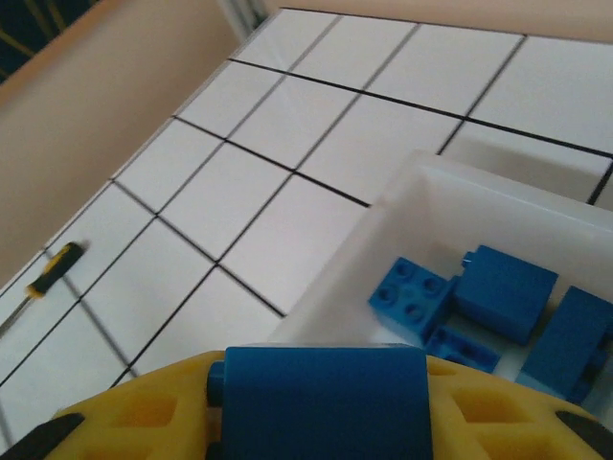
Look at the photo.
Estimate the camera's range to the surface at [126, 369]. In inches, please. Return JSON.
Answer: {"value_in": 11.1}
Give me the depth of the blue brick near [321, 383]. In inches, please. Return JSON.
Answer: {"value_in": 2.6}
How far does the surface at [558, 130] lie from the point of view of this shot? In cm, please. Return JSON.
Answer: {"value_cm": 25.5}
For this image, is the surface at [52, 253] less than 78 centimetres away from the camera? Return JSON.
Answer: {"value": true}
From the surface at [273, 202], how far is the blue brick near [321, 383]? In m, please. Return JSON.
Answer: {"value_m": 0.256}
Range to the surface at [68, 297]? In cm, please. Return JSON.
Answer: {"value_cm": 34.4}
